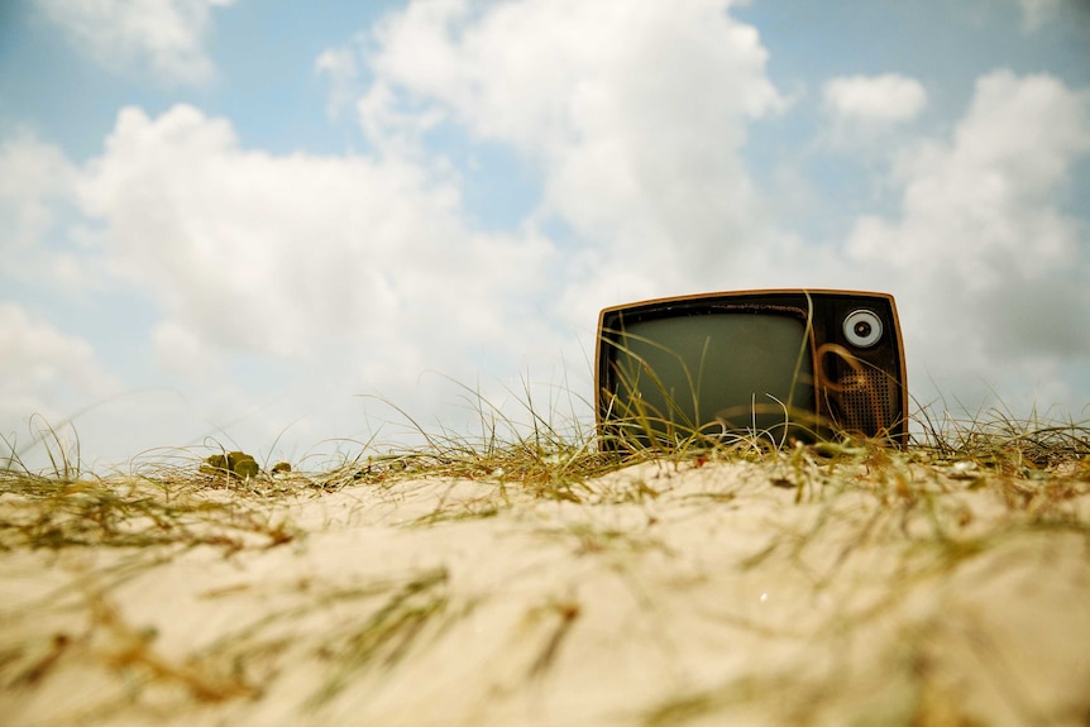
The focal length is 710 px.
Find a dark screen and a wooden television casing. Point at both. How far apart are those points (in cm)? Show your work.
Dark screen: pixel (715, 371), depth ≈ 116.5 cm
Wooden television casing: pixel (832, 357), depth ≈ 113.5 cm
Offset across the image ≈ 18.3 cm
Depth offset = 116.5 − 113.5 = 3.0 cm
Straight-line distance = √(offset across the image² + depth offset²) = √(18.3² + 3.0²) = 18.5 cm
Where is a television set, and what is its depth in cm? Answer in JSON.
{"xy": [751, 368], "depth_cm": 115.1}
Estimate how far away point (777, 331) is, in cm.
115.5
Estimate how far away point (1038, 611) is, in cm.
40.6
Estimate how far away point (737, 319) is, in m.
1.167
